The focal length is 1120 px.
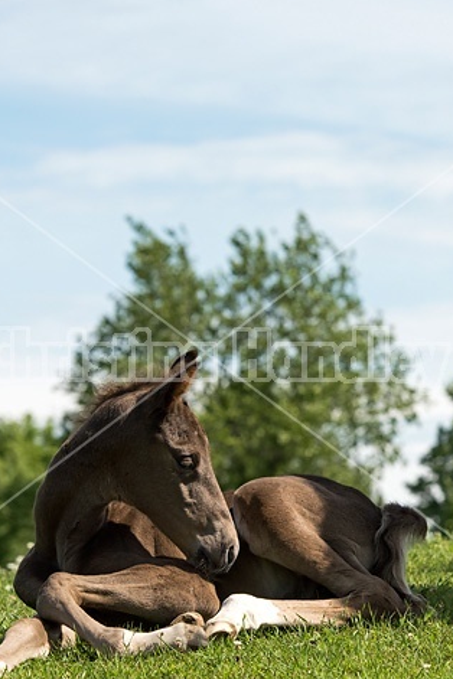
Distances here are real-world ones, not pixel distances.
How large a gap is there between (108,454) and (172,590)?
1022 millimetres

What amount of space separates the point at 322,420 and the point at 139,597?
36442mm

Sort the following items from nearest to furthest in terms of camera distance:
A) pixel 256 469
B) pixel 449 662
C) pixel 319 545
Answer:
pixel 449 662 < pixel 319 545 < pixel 256 469

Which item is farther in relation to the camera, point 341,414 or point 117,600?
point 341,414

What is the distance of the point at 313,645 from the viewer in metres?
7.05

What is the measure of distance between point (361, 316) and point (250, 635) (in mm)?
40487

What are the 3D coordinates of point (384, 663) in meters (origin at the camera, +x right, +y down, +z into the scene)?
(0.91, 1.87, 6.46)

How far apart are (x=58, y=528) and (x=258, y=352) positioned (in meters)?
38.0

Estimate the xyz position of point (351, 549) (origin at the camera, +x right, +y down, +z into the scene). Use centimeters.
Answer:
(91, 154, 821)

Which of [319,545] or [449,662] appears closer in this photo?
[449,662]

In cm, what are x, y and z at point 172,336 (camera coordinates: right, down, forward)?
(-220, -12, 4560)

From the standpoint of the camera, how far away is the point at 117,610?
7319mm

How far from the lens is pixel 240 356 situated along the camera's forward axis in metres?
45.7

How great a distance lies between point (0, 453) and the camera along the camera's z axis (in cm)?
6520

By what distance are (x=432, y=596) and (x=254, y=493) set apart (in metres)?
1.80

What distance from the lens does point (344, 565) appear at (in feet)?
26.1

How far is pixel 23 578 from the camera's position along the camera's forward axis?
7.94m

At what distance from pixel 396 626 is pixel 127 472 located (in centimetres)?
208

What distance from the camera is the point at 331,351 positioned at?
46.8 m

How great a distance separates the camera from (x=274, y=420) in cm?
4316

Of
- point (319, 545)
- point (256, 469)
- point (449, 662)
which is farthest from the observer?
point (256, 469)

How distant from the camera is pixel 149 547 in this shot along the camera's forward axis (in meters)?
7.99

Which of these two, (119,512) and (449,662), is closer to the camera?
(449,662)
